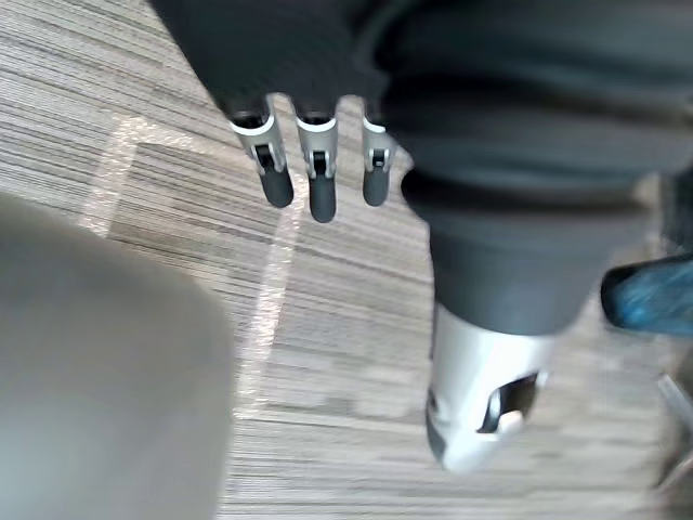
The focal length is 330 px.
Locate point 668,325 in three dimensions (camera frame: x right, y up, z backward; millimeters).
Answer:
(693, -130, -730)

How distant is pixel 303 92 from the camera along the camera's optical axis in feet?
0.250

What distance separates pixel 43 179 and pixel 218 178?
0.732ft

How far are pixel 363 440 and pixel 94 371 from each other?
1.659ft

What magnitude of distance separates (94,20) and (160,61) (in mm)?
101

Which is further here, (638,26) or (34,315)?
(34,315)

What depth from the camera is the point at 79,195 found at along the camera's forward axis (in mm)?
462

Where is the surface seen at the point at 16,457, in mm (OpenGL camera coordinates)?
(-160, -89, -150)

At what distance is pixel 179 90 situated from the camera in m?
0.526

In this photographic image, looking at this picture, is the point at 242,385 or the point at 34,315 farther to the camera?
the point at 242,385

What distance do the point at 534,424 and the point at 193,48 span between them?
925 mm

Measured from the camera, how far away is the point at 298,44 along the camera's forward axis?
0.064 m

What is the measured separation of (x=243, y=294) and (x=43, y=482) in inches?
15.13

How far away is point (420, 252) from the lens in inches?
26.74

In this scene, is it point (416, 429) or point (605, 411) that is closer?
point (416, 429)

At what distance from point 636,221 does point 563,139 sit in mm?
17

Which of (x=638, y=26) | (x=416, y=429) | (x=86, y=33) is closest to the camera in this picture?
(x=638, y=26)

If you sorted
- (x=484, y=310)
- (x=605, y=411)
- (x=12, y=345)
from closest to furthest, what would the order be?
(x=484, y=310) < (x=12, y=345) < (x=605, y=411)

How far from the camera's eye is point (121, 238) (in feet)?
1.568

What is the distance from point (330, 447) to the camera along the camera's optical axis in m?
0.573

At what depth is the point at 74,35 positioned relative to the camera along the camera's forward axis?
0.476 m

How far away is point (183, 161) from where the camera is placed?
0.519 m

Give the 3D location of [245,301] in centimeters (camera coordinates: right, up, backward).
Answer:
(-18.3, -5.6, -53.6)
